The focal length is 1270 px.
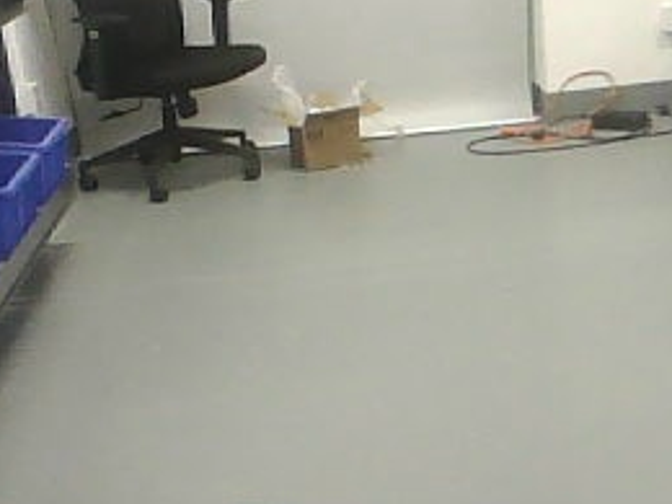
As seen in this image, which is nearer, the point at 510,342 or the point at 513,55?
the point at 510,342

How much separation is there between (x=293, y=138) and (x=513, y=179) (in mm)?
850

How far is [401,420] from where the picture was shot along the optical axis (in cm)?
234.4

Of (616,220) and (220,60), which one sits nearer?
(616,220)

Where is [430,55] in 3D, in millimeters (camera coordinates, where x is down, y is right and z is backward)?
(-678, 326, -4456)

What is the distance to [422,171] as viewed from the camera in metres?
4.11

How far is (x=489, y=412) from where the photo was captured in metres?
2.33

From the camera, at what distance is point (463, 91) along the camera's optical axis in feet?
14.73

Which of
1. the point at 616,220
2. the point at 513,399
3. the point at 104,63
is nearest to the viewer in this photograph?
the point at 513,399

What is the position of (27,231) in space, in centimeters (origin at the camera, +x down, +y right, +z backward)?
(-4.8, -73.5, -307.6)

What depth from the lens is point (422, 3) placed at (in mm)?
4414

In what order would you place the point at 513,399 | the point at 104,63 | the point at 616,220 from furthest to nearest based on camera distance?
the point at 104,63 > the point at 616,220 > the point at 513,399

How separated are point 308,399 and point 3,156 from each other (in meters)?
1.12

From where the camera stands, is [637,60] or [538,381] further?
[637,60]

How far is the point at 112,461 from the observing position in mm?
2339

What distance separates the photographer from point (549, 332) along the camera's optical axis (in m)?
2.66

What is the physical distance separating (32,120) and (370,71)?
4.571 feet

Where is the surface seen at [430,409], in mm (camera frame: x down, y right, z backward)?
(293, 175, -2365)

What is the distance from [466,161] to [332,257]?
3.134 feet

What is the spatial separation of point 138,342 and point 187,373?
0.906 feet

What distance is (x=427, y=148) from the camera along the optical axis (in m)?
4.38

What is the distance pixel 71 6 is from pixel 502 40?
145.4 cm

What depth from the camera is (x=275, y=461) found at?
2241mm
